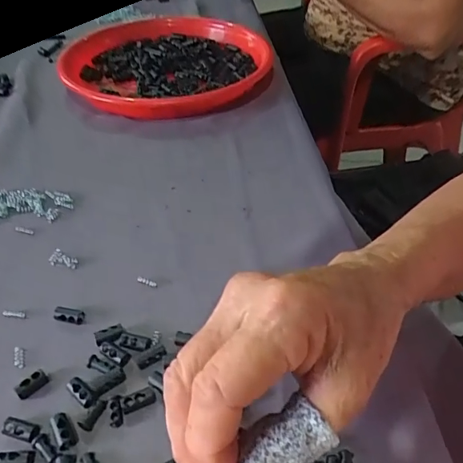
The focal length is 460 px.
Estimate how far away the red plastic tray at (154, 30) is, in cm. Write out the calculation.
Edge pixels: (57, 67), (272, 67)
Actual size ≈ 25.9 cm
Size in pixels = 272 - 57 = 215 px
Distance = focal length · actual size / size in pixels = 460 · 25.9 / 215 = 55.4 cm
